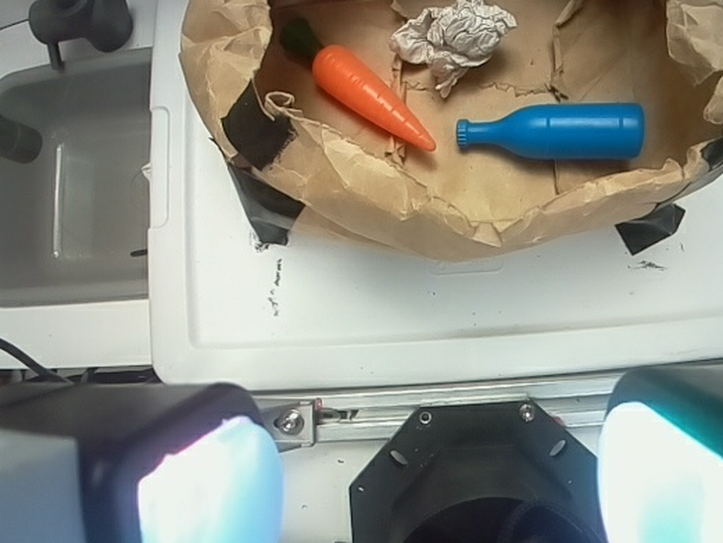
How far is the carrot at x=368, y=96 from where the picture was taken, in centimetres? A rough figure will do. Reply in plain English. Measured from the camera, the carrot at x=368, y=96 is 27 centimetres away.
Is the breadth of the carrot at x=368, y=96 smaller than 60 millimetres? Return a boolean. True
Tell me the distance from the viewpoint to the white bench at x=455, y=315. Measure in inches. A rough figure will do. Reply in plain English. In this image, the depth of the white bench at x=455, y=315 is roughly 11 inches.
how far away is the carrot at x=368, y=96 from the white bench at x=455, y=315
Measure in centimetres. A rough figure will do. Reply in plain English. The straight-line distance between the white bench at x=455, y=315 and the carrot at x=368, y=96 is 14 centimetres.
